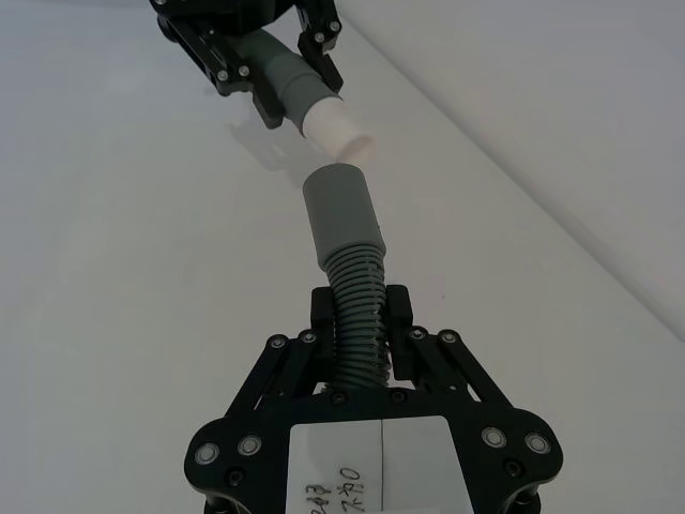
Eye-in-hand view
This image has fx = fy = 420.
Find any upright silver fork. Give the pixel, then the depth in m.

I can't spot any upright silver fork.

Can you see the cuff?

Yes

